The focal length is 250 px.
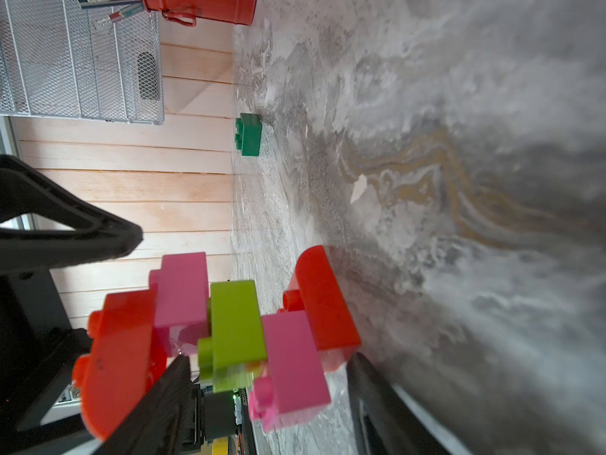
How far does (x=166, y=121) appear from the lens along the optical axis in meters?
0.509

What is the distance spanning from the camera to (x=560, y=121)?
4.9 cm

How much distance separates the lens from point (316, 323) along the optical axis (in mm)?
105

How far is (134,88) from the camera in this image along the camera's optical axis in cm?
39.0

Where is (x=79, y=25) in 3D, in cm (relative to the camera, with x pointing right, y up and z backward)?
(-33.4, 28.2, -33.6)

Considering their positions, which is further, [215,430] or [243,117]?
[215,430]

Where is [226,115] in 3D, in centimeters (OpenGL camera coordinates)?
(-17.4, 23.4, -54.9)

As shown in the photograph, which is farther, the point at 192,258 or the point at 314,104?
the point at 314,104

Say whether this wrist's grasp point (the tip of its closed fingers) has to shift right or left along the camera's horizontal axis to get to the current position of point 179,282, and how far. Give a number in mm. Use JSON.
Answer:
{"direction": "left", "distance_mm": 41}

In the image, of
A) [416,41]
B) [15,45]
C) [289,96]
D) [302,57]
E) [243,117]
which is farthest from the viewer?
[15,45]

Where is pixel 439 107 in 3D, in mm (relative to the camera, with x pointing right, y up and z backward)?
(34, 29, -69)

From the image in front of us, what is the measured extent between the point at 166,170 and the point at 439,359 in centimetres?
60.6

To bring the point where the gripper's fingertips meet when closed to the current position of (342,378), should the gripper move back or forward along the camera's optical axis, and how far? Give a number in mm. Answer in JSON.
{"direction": "forward", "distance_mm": 26}

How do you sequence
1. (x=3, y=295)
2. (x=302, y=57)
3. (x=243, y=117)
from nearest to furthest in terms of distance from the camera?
(x=3, y=295), (x=302, y=57), (x=243, y=117)

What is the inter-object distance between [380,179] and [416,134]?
0.019 m

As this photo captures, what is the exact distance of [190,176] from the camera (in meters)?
0.568

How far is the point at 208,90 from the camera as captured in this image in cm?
51.4

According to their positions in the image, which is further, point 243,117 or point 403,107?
point 243,117

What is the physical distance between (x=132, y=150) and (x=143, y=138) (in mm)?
35

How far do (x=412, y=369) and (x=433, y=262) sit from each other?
0.032 m

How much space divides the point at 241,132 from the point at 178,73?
0.340 meters

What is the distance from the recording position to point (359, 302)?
0.106 m

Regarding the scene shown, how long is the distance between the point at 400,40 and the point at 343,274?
0.268 feet

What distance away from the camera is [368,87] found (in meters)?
0.095

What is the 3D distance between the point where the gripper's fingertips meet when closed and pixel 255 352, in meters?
0.012

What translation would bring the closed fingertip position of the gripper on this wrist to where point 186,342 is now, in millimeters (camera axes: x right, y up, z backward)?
(-34, 7, -1)

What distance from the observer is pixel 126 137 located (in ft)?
1.619
